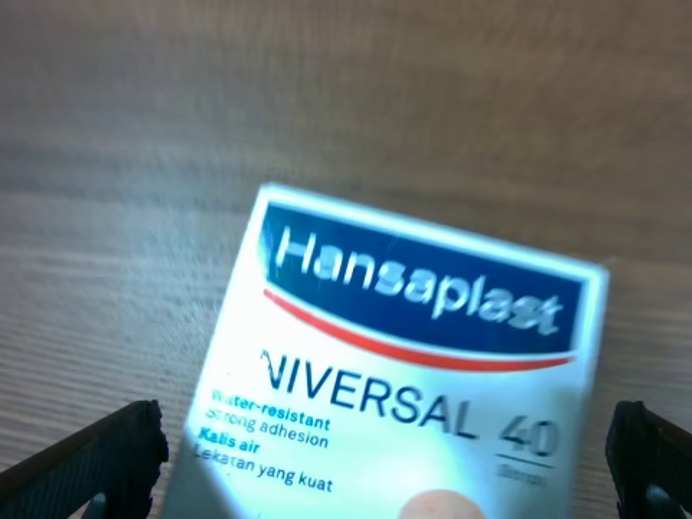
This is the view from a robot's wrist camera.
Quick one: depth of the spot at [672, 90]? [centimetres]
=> Approximately 14.2 centimetres.
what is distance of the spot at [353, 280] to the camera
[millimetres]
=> 103 millimetres or so.
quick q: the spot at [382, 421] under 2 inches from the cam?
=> nope
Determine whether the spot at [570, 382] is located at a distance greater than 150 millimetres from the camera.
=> nope
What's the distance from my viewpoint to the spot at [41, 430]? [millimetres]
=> About 134 millimetres.
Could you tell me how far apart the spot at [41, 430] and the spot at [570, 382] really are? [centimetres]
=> Best guess: 13.8 centimetres.
